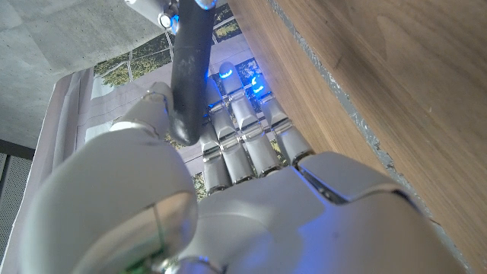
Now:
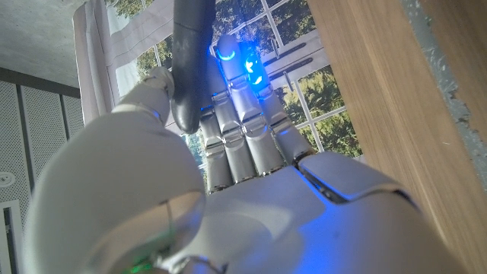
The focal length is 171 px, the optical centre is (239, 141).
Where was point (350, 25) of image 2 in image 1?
[300, 101]
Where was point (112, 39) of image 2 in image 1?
[92, 102]
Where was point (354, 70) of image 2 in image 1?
[309, 135]
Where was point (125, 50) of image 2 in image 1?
[103, 112]
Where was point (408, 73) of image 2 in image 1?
[345, 133]
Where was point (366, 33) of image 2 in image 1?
[311, 106]
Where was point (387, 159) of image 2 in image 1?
hidden
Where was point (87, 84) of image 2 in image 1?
[49, 139]
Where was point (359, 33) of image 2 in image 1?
[307, 107]
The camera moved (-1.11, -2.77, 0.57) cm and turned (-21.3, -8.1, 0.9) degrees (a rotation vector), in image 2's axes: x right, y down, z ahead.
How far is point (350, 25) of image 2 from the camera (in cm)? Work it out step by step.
Match in image 1: (300, 101)
Lens distortion: small, but non-square pixels can throw off triangulation
Depth by eye ≈ 30.3 cm
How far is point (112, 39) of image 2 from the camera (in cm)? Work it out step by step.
Match in image 1: (92, 102)
Lens distortion: small, but non-square pixels can throw off triangulation
Depth by eye ≈ 67.8 cm
